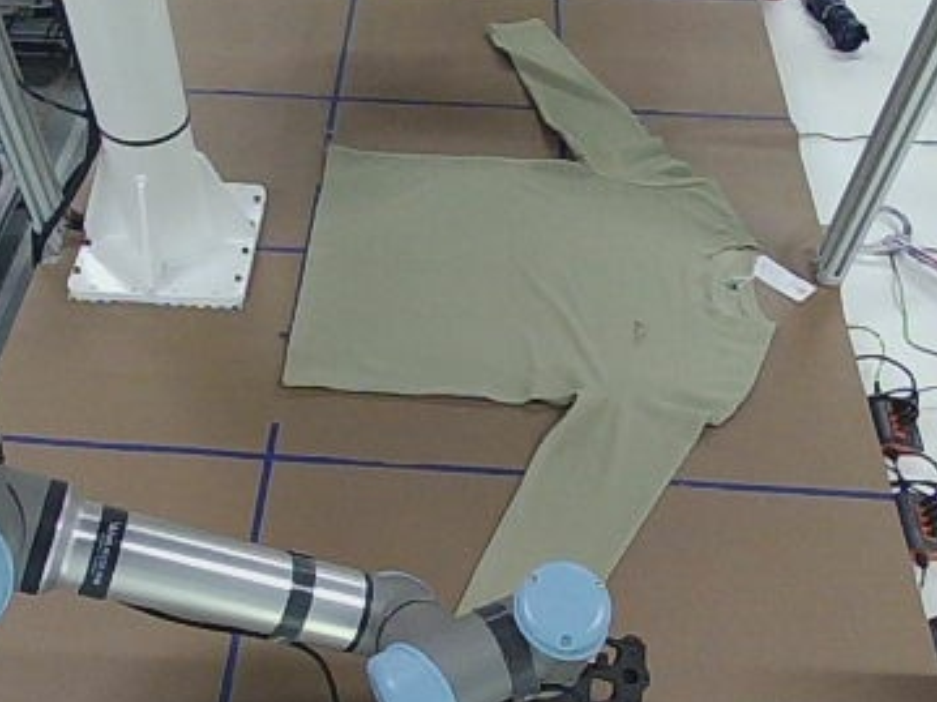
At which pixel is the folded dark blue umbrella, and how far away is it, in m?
(823, 3), 2.039 m
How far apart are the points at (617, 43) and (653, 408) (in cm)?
90.7
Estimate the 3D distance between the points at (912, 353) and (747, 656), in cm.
70.2
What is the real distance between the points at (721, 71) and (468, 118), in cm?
49.4
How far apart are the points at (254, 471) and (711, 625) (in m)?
0.589
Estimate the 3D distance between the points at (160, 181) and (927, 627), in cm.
113.1
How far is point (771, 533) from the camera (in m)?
1.190
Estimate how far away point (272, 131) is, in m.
1.651
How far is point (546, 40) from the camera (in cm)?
181.5
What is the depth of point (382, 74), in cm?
176.6
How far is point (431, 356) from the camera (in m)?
1.352
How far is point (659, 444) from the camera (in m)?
1.263
